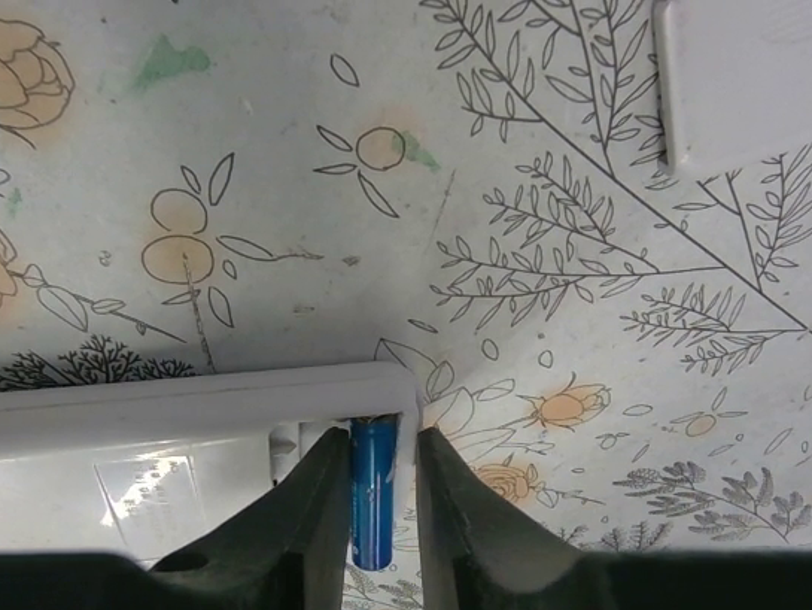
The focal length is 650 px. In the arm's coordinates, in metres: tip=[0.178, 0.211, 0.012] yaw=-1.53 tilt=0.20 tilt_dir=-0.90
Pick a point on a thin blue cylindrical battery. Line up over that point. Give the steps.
Thin blue cylindrical battery: at (373, 430)
Spot straight below the gripper: (382, 441)
Gap right in the picture ≈ -0.003 m
Gap up in the picture ≈ 0.010 m
Picture right, in the arm's axes = (cos(yaw), sin(yaw)) = (cos(-1.53), sin(-1.53)) = (0.041, -0.999)
Picture up, in the arm's axes = (-sin(yaw), cos(yaw)) = (0.999, 0.041)
Move = gap right * picture right + gap up * picture up = -0.003 * (0.041, -0.999) + 0.010 * (0.999, 0.041) = (0.010, 0.003) m
New position = tip + move = (0.178, 0.211) + (0.010, 0.003) = (0.188, 0.214) m
Distance to move = sqrt(0.010^2 + 0.003^2) = 0.010 m
Lined up already (within 0.02 m)? 0.010 < 0.02, so yes
